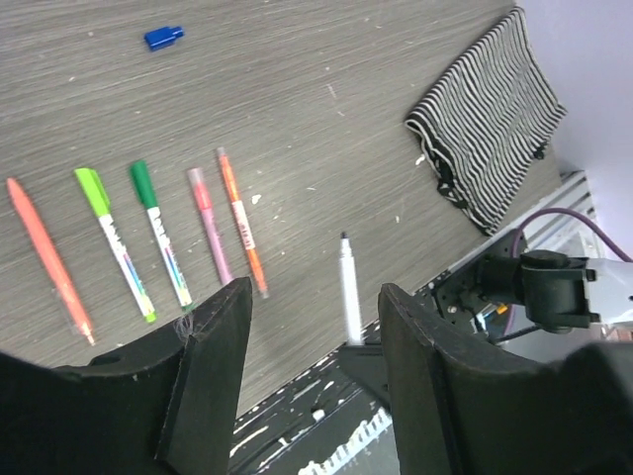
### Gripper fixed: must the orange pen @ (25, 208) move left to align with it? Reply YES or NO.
NO

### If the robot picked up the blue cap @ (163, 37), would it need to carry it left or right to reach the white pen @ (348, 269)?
Right

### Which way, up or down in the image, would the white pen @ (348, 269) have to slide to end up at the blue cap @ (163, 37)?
Up

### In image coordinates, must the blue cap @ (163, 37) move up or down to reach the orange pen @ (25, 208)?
Down

